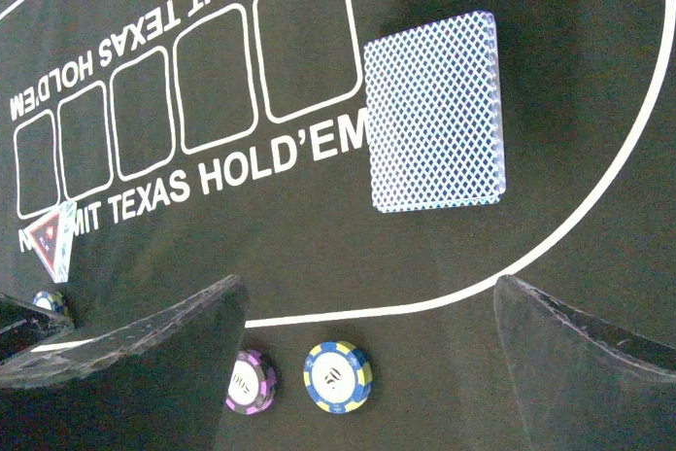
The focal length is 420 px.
Question for the scene: gripper goes 7 cm ahead in its facing direction — is the blue-backed cards at (431, 112) still beyond it?
yes

State whether the blue-backed cards at (431, 112) appears left or right of the gripper.
right

